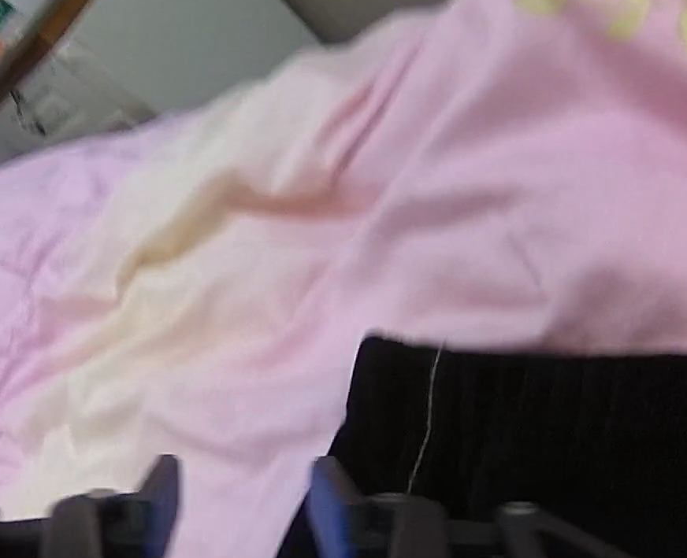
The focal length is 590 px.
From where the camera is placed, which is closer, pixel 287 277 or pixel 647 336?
pixel 647 336

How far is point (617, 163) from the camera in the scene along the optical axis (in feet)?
0.645

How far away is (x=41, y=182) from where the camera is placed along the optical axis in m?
0.557

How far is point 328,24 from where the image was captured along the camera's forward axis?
152.9 centimetres

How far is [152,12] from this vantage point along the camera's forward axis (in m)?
1.051

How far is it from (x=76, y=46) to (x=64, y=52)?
2.3 cm

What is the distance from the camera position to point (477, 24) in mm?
223

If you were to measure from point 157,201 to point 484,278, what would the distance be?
9.23 inches

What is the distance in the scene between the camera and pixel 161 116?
1.021m

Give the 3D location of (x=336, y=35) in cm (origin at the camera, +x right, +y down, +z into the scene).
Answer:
(-0.3, -68.3, 154.7)

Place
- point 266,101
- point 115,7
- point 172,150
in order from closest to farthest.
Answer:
1. point 266,101
2. point 172,150
3. point 115,7

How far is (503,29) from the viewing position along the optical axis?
213 mm

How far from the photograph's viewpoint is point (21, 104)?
39.36 inches

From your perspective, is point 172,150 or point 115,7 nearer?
point 172,150

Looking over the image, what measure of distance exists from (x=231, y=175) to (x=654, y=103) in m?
0.222

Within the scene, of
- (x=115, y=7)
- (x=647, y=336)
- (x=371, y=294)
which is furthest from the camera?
(x=115, y=7)

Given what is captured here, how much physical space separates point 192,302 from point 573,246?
0.679 ft

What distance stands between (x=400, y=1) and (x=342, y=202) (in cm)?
132.3

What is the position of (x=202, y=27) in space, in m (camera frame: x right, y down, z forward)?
(-0.286, -0.553, 1.164)

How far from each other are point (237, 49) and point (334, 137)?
3.519ft

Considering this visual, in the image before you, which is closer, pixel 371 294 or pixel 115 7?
pixel 371 294

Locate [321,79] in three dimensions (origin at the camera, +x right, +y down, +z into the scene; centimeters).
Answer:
(-1.0, -11.1, 31.2)

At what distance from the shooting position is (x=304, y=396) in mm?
250
